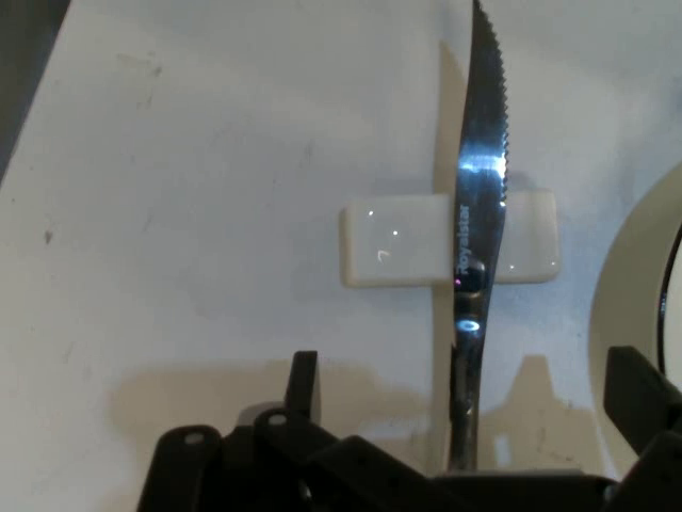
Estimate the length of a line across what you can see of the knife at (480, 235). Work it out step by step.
Real size ~ 1.6 cm
Endpoints: (454, 235), (502, 236)
Size in pixels = sqrt((502 - 454)**2 + (236 - 235)**2) = 48 px
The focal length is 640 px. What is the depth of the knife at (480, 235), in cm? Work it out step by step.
Distance from the camera = focal length * real size / size in pixels = 640 * 1.6 / 48 = 21.3 cm
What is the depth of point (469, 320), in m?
0.226
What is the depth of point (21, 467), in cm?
23.9
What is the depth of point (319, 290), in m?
0.241
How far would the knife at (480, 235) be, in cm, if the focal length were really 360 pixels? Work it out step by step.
Distance from the camera = focal length * real size / size in pixels = 360 * 1.6 / 48 = 12.0 cm
